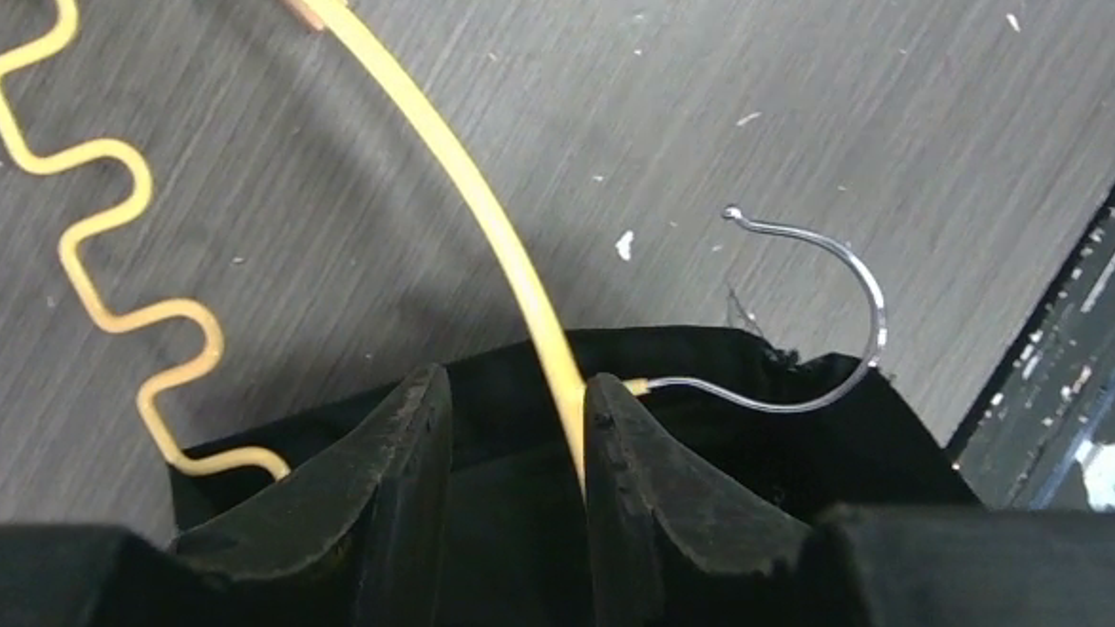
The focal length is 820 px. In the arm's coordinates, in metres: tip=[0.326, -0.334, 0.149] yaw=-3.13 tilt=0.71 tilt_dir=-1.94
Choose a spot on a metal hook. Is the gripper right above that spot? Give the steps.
Metal hook: pixel (758, 227)
Spot straight below the gripper: (399, 212)
Gap right in the image: about 0.137 m
Gap up in the image: about -0.014 m
Image right, in the arm's axes = (cos(yaw), sin(yaw)) = (cos(-3.13), sin(-3.13)) = (-1.000, -0.012)
Image up, in the arm's axes = (-sin(yaw), cos(yaw)) = (0.012, -1.000)
Move = gap right * image right + gap up * image up = 0.137 * (-1.000, -0.012) + (-0.014) * (0.012, -1.000) = (-0.137, 0.012) m
New position = tip + move = (0.326, -0.334) + (-0.137, 0.012) = (0.189, -0.322) m
Distance to move = sqrt((-0.137)^2 + 0.012^2) = 0.138 m
Lined up (within 0.02 m)? 0.138 >= 0.02, so no
